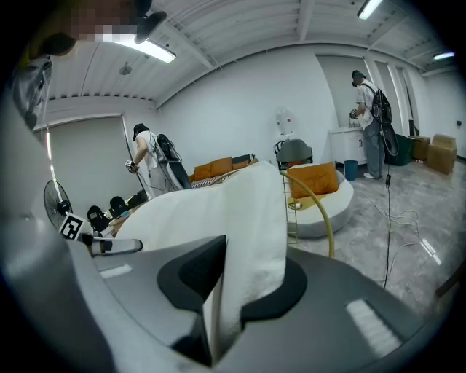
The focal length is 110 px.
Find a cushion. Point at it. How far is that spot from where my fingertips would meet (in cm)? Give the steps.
Where the fingertips would meet: at (228, 235), depth ≈ 10.7 cm
Cushion: at (222, 166), depth ≈ 237.2 cm
Forward = object depth − fingertip depth = 237.2 − 10.7 = 226.5 cm
Right of the fingertips ≈ -27.0 cm
Down from the fingertips ≈ -43.3 cm
Distance = √(forward² + right² + down²) = √(226.5² + (-27.0)² + (-43.3)²) = 232.2 cm
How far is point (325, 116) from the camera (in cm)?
157.7
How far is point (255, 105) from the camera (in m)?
1.920
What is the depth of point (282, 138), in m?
1.908
